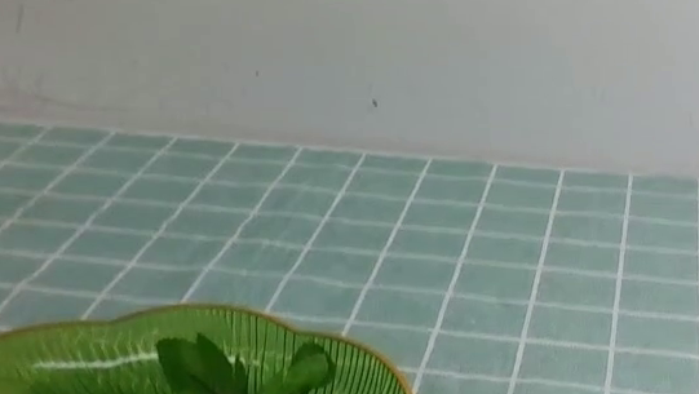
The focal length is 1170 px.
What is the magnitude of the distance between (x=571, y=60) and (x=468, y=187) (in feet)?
0.369

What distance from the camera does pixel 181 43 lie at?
2.876 ft

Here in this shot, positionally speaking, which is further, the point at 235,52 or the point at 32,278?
the point at 235,52

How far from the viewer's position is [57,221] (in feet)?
2.539

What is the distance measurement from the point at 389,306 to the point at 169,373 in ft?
0.482

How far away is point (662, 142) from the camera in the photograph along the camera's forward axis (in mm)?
802

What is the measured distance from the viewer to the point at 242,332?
573 millimetres

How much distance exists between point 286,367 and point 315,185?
267mm

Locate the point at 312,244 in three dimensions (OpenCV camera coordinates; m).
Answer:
(-0.023, 0.030, 0.731)

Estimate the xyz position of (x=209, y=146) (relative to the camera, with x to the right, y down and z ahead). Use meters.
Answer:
(-0.101, -0.036, 0.879)

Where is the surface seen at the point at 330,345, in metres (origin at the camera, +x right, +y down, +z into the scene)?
(-0.009, 0.071, 0.556)

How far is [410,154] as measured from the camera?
854mm

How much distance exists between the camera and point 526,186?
2.629 feet

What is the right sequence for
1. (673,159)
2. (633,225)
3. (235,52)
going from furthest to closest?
(235,52) → (673,159) → (633,225)

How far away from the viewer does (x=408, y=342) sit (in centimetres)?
62.5

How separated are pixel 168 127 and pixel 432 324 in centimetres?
34.6

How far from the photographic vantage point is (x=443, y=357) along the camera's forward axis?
0.610 m

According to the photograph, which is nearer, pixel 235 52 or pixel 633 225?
pixel 633 225

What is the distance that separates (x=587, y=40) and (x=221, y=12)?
0.261m

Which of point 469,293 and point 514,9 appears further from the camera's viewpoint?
point 514,9

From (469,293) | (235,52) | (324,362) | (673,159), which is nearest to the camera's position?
(324,362)

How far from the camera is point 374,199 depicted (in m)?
0.787

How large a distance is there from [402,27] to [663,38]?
17.9 cm
